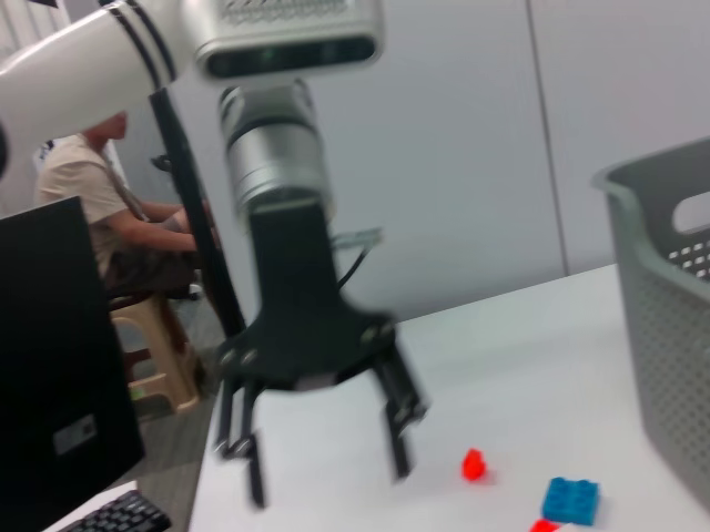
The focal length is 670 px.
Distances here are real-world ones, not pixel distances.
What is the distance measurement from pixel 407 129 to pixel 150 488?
1.587 m

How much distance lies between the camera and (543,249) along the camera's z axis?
2.628 ft

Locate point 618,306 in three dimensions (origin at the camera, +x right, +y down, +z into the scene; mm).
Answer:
(260, 37, 685)

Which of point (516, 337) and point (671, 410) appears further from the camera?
point (516, 337)

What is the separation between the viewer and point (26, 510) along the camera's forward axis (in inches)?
28.47

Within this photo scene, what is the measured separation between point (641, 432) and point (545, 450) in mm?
69

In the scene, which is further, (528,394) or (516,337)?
(516,337)

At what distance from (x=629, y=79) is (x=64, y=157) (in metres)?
1.800

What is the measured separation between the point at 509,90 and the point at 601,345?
0.967 feet

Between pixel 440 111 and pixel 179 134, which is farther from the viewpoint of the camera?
pixel 179 134

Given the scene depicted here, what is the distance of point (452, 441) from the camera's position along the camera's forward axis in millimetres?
539

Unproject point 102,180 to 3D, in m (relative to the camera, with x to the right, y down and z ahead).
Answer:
(-0.808, -0.281, 2.113)

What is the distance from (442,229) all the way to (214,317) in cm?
254.3

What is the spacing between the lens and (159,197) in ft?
11.584

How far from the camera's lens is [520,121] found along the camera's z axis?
0.748 metres

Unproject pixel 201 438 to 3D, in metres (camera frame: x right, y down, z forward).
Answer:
(-0.512, 0.538, 2.159)

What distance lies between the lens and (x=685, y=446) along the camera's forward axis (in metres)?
0.405

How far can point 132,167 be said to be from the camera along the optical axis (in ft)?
11.421

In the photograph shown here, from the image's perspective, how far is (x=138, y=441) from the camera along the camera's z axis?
2.802 feet

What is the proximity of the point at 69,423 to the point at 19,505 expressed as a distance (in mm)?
95

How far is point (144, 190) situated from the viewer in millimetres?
3518

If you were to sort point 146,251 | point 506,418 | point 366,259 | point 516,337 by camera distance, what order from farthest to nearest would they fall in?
point 146,251 → point 366,259 → point 516,337 → point 506,418

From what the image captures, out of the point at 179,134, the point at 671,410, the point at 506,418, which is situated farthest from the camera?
the point at 179,134
